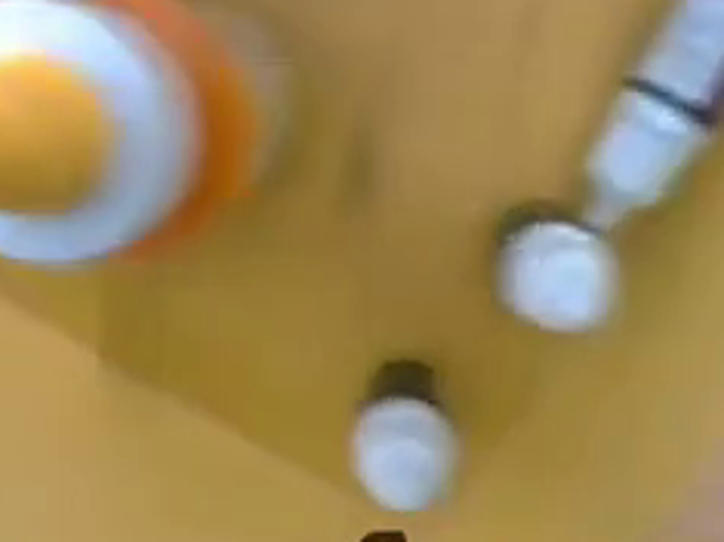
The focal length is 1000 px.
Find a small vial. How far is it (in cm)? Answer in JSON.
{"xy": [402, 432], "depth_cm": 17.5}
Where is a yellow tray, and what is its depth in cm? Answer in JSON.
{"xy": [26, 401], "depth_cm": 21.0}
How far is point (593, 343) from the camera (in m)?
0.211
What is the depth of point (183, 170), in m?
0.114
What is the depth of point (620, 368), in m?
0.213
